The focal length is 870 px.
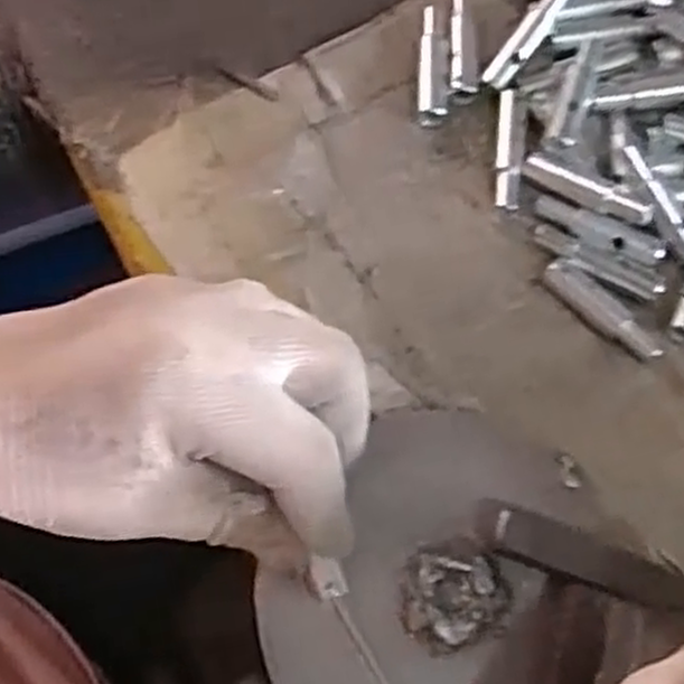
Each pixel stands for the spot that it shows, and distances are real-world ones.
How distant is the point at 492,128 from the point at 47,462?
0.21m

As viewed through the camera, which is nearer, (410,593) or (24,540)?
(410,593)

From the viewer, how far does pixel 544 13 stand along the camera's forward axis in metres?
0.36

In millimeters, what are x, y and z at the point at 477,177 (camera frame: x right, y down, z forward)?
(54, -65, 348)

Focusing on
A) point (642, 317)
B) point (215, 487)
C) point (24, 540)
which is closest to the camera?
point (215, 487)

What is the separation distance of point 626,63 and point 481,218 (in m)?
0.09

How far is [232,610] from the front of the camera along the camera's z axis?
528 millimetres

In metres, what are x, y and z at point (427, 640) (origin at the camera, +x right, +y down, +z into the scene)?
(0.028, 0.098, 0.283)

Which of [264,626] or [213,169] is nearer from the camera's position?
[264,626]

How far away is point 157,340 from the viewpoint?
0.25 meters

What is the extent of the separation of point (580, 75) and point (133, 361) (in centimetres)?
21.4

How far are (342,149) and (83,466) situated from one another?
172 mm

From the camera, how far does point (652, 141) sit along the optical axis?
35.0cm

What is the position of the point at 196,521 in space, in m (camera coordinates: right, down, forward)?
(-0.044, 0.055, 0.265)

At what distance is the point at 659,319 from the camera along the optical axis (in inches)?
13.09

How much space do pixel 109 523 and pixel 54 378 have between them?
4.7 cm

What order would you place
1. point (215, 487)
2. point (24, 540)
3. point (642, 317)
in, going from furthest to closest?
1. point (24, 540)
2. point (642, 317)
3. point (215, 487)

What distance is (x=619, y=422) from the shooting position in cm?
33.0

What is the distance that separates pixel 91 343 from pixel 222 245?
102 mm

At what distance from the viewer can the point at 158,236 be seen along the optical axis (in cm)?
33.9

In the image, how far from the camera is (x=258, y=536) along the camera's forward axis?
273 millimetres

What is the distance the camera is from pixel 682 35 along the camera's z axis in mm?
359
